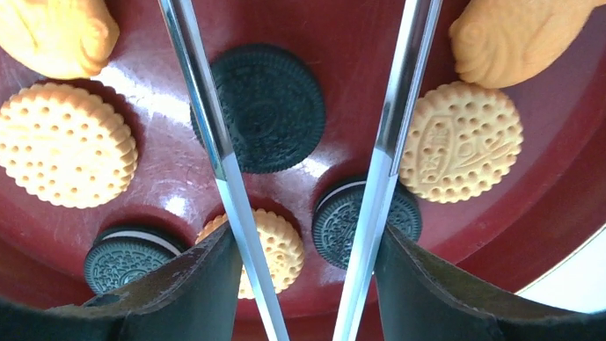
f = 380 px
Question: I'm trying to figure out where the dark sandwich cookie is compared to the tips of the gripper fingers. Can you give me x, y, z in centimeters? The axes follow the camera: x right, y down, z forward.
Answer: (-1.4, -4.1, -2.4)

Question: What translation, in centimeters, carries the fingertip point onto the cookies? Express it along the camera axes: x right, y down, z forward.
Answer: (-8.6, -3.1, -1.8)

